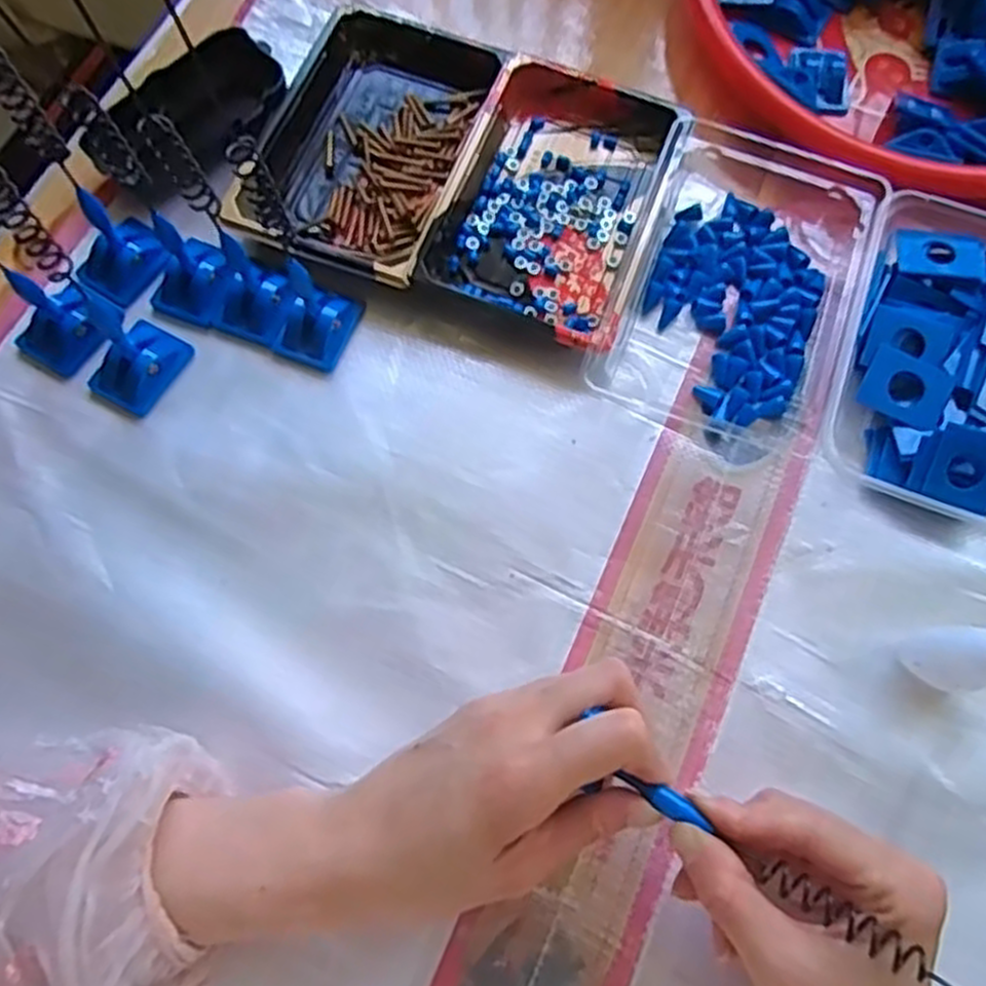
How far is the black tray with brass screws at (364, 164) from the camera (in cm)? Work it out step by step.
Edge pixels: (409, 20), (303, 256)
Actual size ≈ 14.2 cm
Apparent size = √((409 − 303)² + (256 − 20)²) = 259 px
Focal length ≈ 820 px
Distance from the camera = focal length × actual size ÷ apparent size = 820 × 14.2 ÷ 259 = 45.0 cm
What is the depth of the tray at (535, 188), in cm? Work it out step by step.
Edge pixels: (600, 81), (507, 312)
Actual size ≈ 13.4 cm
Apparent size = √((600 − 507)² + (312 − 81)²) = 249 px
Distance from the camera = focal length × actual size ÷ apparent size = 820 × 13.4 ÷ 249 = 44.1 cm
